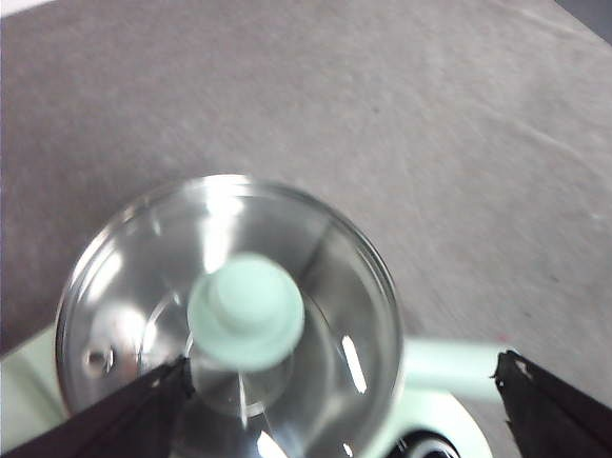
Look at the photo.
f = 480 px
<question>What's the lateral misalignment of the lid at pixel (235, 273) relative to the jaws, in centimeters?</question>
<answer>left by 4.5 cm</answer>
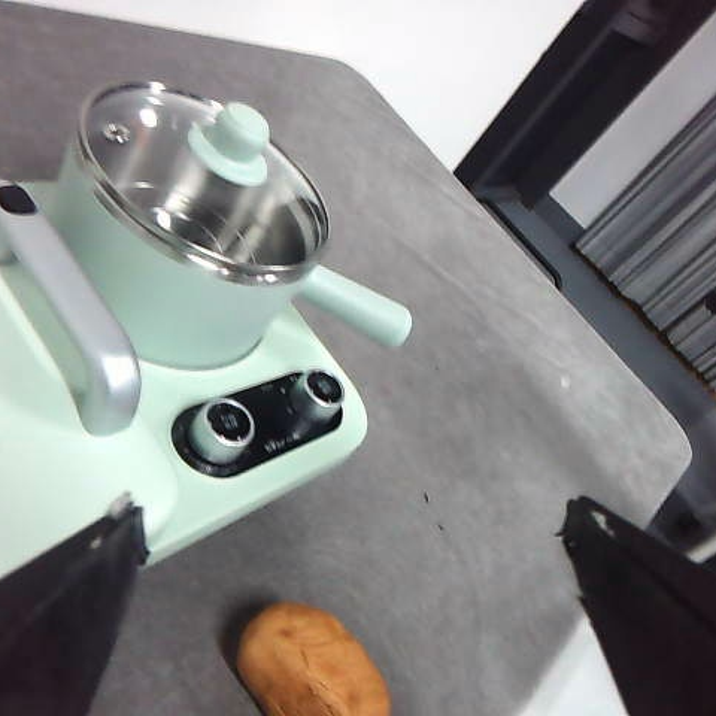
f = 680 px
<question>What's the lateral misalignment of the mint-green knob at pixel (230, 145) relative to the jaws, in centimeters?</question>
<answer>left by 7.1 cm</answer>
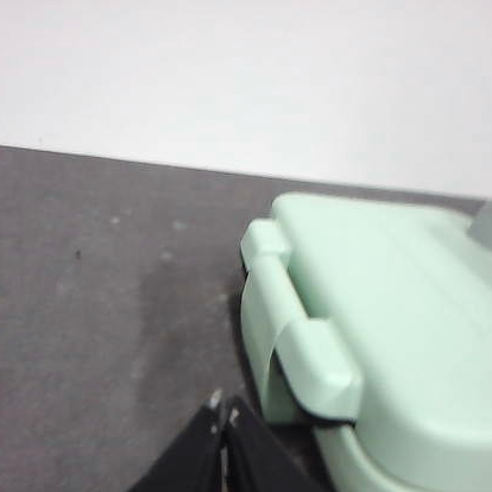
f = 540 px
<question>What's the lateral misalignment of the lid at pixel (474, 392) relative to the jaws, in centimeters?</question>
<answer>right by 10.6 cm</answer>
